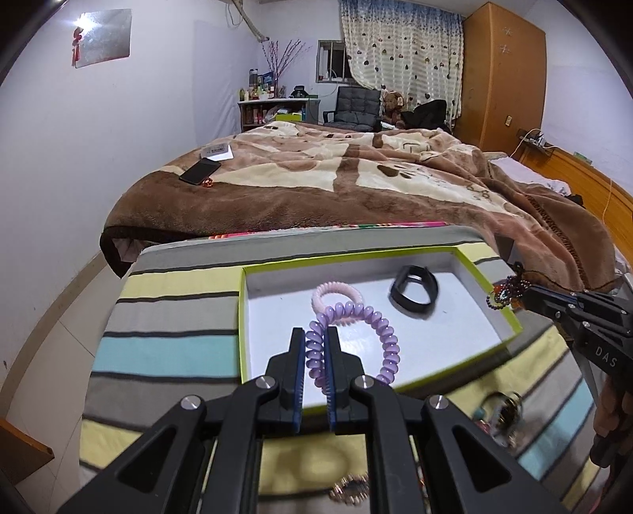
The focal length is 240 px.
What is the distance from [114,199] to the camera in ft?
3.335

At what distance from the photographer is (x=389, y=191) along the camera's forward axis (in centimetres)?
65.4

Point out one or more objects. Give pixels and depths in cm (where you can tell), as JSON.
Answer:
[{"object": "tray", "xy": [510, 316], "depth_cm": 20.2}, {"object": "purple coil bracelet", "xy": [380, 328]}]

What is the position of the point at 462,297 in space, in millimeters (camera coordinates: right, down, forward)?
(187, 33, 263)

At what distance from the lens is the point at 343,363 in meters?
0.089

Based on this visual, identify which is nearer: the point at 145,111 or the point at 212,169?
the point at 212,169

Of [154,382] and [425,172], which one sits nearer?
[154,382]

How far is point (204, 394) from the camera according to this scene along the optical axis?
0.170 meters

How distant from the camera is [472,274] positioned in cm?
26.4

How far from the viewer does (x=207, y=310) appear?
239 mm

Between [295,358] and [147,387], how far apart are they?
0.175 metres

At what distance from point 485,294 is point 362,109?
2380 millimetres

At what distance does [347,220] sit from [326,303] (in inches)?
11.42

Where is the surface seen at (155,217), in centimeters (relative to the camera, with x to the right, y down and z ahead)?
(-41.2, -14.2, 52.7)

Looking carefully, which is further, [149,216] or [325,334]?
[149,216]

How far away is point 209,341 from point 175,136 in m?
1.772

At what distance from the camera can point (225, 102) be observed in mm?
1742

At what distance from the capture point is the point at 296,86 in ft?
6.493
